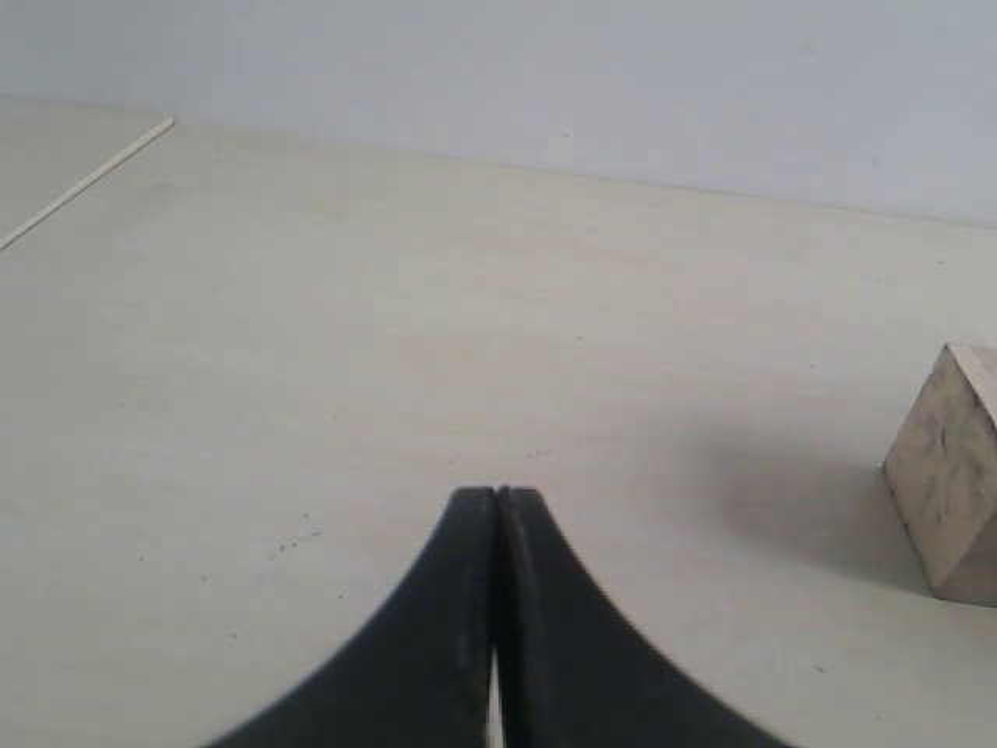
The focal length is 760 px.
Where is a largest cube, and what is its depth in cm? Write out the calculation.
Location: (949, 474)
Opposite edges: (940, 352), (940, 597)
Size in the image = 597 − 352 = 245 px
Physical size ≈ 10.2 cm
Depth = focal length × physical size / size in the image = 760 × 10.2 / 245 = 31.6 cm
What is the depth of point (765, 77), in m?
0.595
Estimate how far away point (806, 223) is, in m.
0.614
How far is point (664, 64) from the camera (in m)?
0.603
